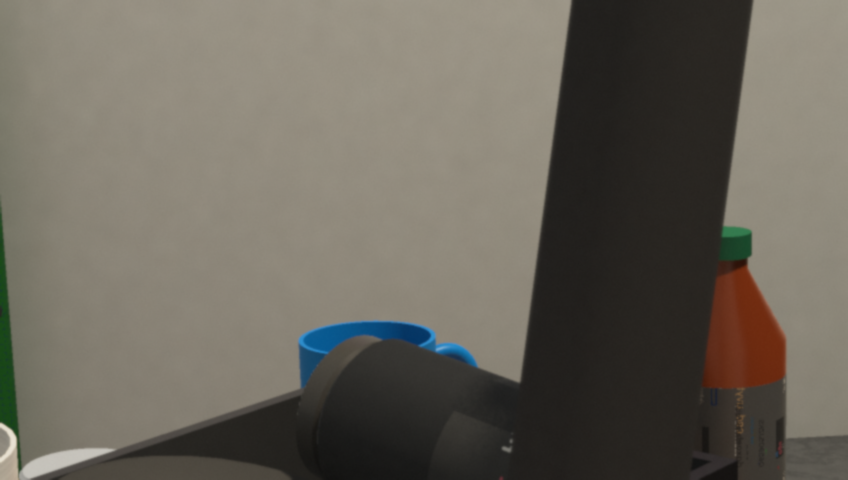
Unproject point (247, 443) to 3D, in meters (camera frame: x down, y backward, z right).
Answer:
(0.107, -1.022, -0.093)

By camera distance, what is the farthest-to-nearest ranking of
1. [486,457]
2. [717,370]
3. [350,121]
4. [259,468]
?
[350,121] > [717,370] > [259,468] > [486,457]

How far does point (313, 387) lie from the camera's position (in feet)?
3.067

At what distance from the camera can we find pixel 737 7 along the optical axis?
21.11 inches

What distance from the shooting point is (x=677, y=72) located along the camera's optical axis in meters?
0.528

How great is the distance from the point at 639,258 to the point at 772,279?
148.02 inches

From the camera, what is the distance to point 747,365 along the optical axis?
104.1 centimetres

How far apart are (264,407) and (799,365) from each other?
3.367 metres

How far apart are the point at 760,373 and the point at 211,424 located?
29.6 cm

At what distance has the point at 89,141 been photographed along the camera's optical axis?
4.055 meters

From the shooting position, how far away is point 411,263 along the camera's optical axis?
4.156 m

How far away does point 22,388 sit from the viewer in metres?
4.151

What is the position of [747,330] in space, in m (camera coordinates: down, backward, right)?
(0.049, -1.044, 0.174)

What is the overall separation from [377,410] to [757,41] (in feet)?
10.918

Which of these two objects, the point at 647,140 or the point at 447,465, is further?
the point at 447,465

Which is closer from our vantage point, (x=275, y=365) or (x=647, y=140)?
(x=647, y=140)

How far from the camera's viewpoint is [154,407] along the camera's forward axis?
13.713 ft
